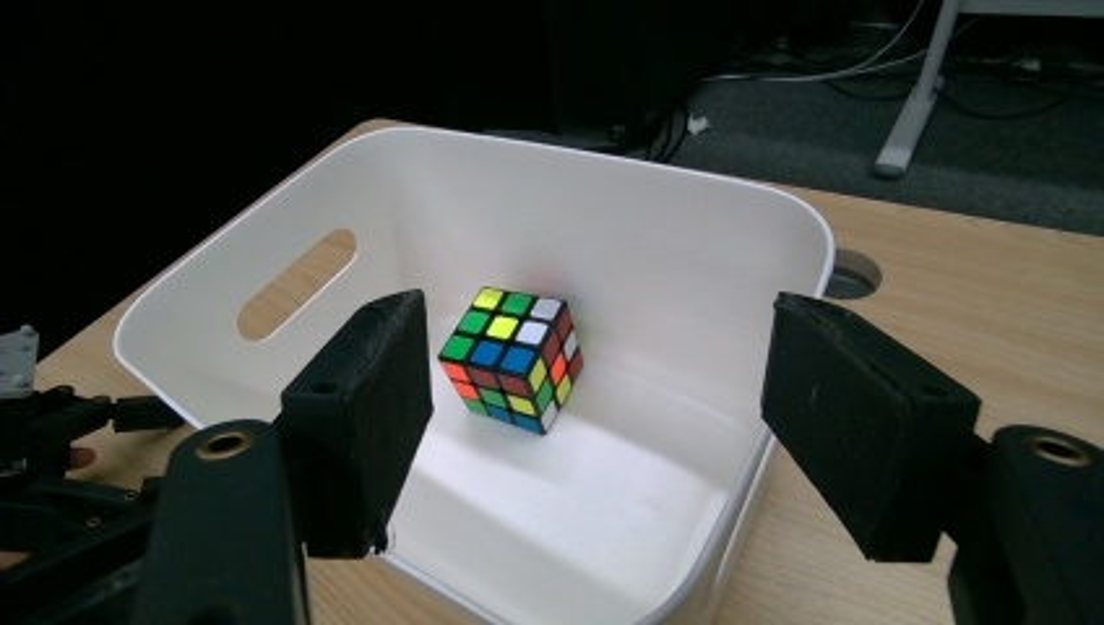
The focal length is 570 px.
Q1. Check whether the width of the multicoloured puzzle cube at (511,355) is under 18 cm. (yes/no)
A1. yes

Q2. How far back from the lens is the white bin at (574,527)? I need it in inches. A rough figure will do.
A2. 11 in

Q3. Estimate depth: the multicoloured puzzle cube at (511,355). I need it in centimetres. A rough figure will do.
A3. 30 cm

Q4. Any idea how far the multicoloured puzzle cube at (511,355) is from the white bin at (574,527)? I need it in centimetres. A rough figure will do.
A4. 9 cm

